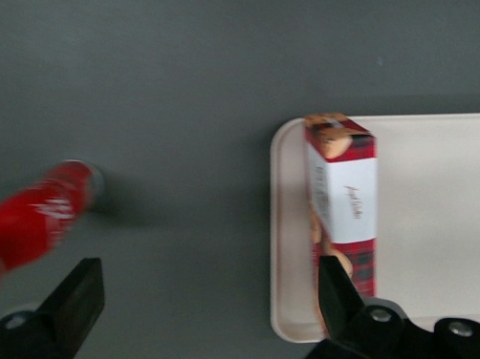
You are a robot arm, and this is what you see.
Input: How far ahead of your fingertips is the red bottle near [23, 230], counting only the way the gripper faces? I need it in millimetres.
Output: 97 mm forward.
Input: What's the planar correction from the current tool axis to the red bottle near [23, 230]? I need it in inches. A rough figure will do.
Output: You'd move 5 in to the left and 1 in down.
